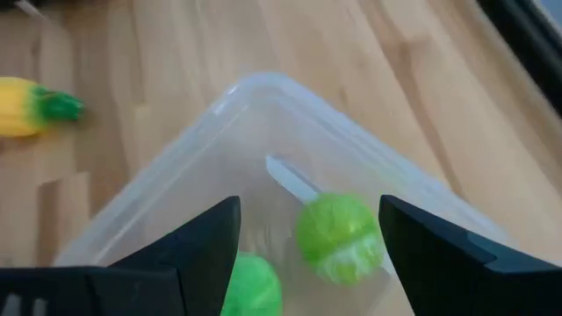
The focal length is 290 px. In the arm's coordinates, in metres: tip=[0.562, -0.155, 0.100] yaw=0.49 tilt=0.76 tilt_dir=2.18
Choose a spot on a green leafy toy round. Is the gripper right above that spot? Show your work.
Green leafy toy round: pixel (340, 242)
Going straight down, the gripper lands at: (316, 230)
Error right in the picture ≈ 0.013 m
Error up in the picture ≈ -0.008 m
Picture right, in the arm's axes = (cos(yaw), sin(yaw)) = (cos(0.49), sin(0.49)) = (0.882, 0.471)
Picture up, in the arm's axes = (-sin(yaw), cos(yaw)) = (-0.471, 0.882)
Move = error right · picture right + error up · picture up = 0.013 · (0.882, 0.471) + (-0.008) · (-0.471, 0.882) = (0.015, -0.001) m
Goal = tip + move = (0.562, -0.155) + (0.015, -0.001) = (0.577, -0.156) m
Distance to move = √(0.015² + (-0.001)²) = 0.015 m
Lined up (within 0.02 m)? 0.015 < 0.02, so yes
